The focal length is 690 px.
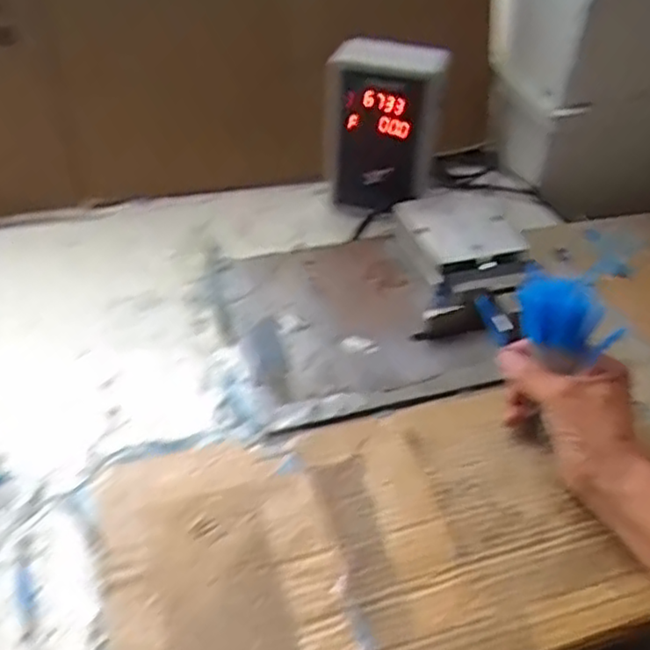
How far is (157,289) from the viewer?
0.702 meters

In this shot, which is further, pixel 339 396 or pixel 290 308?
pixel 290 308

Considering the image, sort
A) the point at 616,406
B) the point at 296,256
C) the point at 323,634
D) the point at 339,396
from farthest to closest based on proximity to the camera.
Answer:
the point at 296,256
the point at 339,396
the point at 616,406
the point at 323,634

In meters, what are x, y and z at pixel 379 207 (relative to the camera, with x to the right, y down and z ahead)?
(0.062, -0.134, 0.793)

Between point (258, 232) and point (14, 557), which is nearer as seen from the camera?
point (14, 557)

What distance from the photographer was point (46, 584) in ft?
1.526

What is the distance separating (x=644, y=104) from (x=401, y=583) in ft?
2.144

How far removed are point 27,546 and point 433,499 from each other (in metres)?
0.294

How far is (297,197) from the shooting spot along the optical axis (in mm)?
816

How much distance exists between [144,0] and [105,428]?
640 mm

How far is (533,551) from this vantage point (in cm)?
49.2

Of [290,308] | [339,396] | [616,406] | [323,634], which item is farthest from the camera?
[290,308]

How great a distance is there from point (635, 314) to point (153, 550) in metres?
0.542

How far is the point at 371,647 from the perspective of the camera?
43.8cm

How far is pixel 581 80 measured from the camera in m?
0.899

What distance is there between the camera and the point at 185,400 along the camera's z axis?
59.3cm

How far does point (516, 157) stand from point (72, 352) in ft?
1.840

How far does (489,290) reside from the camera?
0.646 m

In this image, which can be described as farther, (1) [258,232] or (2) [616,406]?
(1) [258,232]

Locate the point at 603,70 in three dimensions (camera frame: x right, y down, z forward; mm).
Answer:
(337, -308, 839)

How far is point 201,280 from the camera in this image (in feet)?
2.322

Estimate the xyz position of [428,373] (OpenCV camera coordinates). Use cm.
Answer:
(9.3, 4.4, 62.3)

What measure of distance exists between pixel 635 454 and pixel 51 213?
0.647 meters
